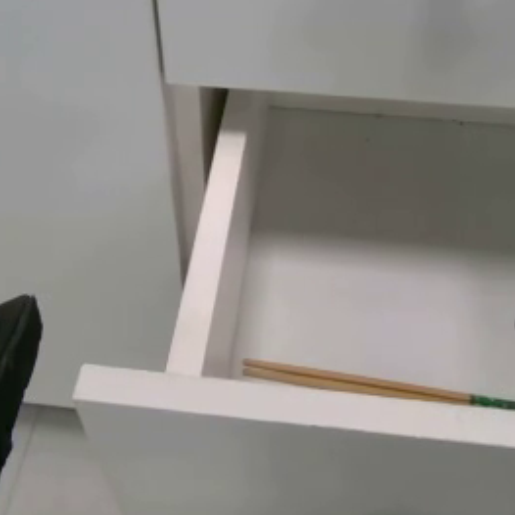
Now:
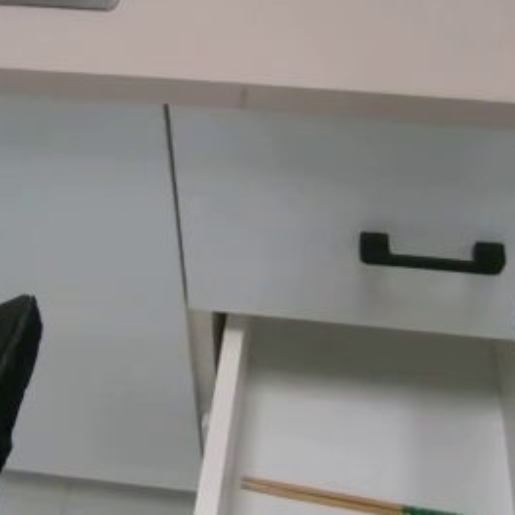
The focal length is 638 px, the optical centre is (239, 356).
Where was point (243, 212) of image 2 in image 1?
out of view
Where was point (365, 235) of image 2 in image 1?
out of view
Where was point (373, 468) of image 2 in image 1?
[423, 349]
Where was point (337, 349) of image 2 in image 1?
[370, 211]
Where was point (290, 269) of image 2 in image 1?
out of view
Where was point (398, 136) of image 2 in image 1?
out of view
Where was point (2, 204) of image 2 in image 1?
out of view
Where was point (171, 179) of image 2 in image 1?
out of view
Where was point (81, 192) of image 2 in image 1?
out of view
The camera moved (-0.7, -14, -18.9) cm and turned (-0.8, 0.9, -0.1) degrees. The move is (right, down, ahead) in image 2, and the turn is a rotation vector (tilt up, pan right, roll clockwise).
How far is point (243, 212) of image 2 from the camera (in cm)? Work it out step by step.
Match in image 1: out of view, so can't triangulate
Estimated depth ~ 41.4 cm
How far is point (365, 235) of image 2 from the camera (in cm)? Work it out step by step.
Match in image 1: out of view, so can't triangulate
Estimated depth ~ 42.2 cm
